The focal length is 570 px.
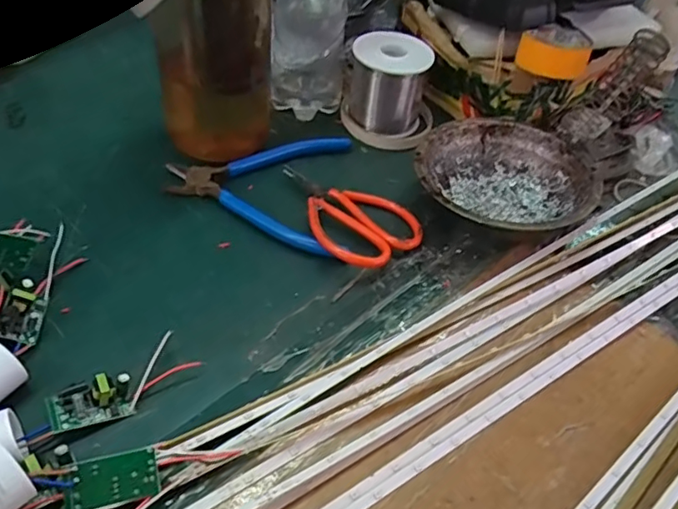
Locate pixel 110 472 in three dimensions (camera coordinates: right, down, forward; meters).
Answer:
(-0.100, 0.096, 0.249)

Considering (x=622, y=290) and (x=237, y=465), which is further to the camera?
(x=622, y=290)

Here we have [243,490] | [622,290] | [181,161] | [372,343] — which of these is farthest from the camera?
[181,161]

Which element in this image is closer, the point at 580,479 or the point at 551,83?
the point at 580,479

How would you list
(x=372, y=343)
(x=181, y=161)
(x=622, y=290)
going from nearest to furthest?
(x=372, y=343) < (x=622, y=290) < (x=181, y=161)

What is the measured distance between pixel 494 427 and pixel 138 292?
0.726 feet

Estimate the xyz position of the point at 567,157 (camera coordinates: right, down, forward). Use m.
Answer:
(0.173, -0.073, 0.430)

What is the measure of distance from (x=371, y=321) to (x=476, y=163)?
18.3 cm

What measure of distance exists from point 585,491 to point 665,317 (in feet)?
0.50

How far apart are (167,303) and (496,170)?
274 millimetres

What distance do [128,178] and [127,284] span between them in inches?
4.03

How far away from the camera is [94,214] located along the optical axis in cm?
39.1

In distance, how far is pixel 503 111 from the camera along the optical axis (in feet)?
1.57

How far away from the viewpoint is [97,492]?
246 millimetres

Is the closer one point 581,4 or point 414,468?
point 414,468

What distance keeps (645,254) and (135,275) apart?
0.36m

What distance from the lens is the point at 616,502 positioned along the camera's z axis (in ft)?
0.92

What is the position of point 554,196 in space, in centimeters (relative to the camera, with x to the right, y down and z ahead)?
(16.4, -4.4, 43.1)

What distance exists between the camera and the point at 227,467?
28.0cm

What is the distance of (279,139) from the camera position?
48.4 centimetres

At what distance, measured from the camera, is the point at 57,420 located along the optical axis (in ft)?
0.90

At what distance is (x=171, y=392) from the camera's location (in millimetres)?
303

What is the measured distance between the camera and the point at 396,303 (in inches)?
14.22
